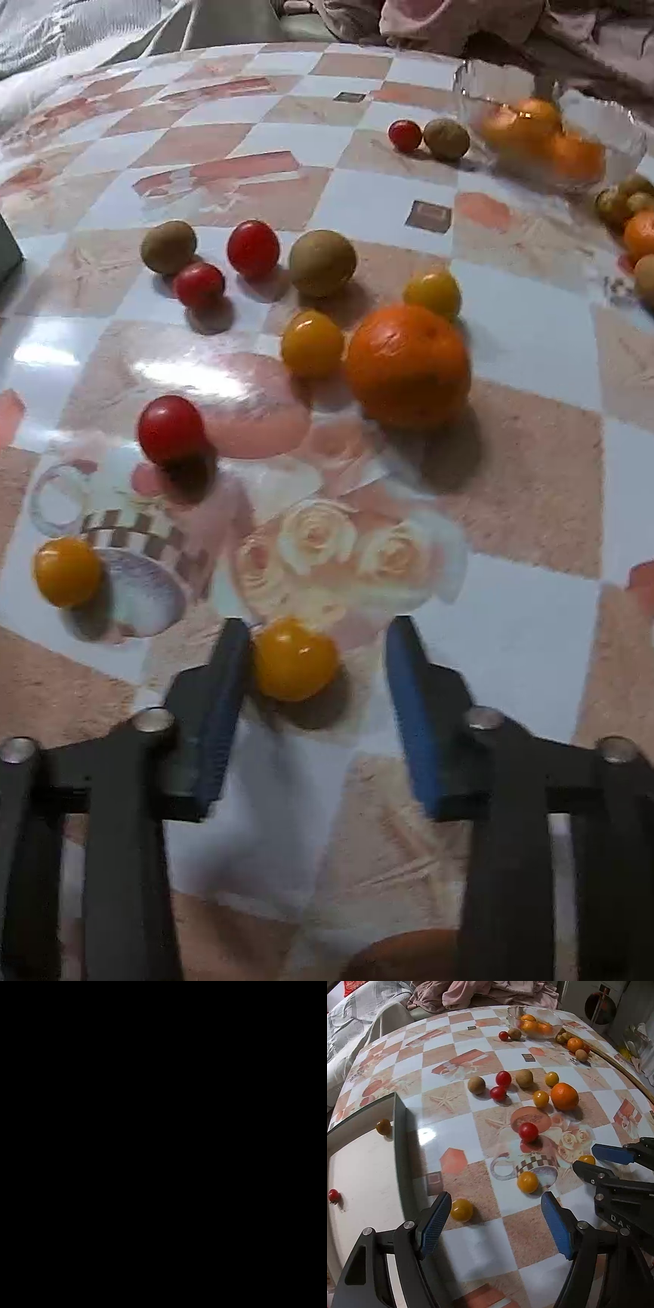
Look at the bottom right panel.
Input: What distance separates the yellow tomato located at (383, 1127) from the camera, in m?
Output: 0.170
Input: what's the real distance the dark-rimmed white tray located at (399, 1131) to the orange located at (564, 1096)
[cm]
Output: 20.0
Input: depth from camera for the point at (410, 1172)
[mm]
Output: 162
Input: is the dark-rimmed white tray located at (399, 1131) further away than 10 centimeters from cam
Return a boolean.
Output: True
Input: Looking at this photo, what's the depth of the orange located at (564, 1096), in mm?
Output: 167
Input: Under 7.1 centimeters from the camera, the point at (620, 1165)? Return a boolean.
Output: False
